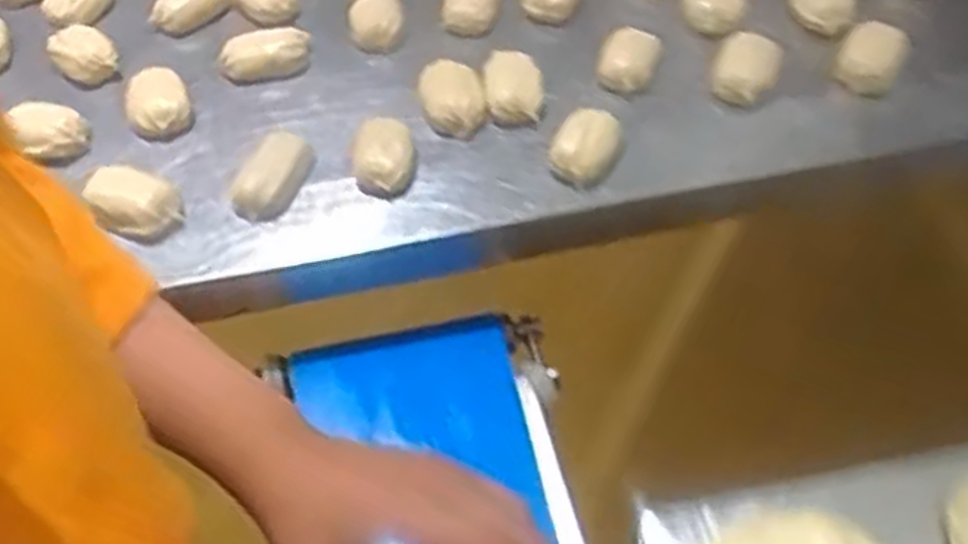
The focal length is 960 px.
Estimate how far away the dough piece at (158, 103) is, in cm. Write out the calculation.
Edge pixels: (158, 66), (158, 140)
Real span ≈ 5.6 cm
Span in pixels = 140 − 66 = 74 px
Distance from the camera = focal length × real span ÷ span in pixels = 960 × 5.6 ÷ 74 = 72.6 cm
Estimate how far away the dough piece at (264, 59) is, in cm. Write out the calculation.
Edge pixels: (217, 60), (309, 47)
Real span ≈ 7.4 cm
Span in pixels = √((309 − 217)² + (60 − 47)²) = 93 px
Distance from the camera = focal length × real span ÷ span in pixels = 960 × 7.4 ÷ 93 = 76.4 cm
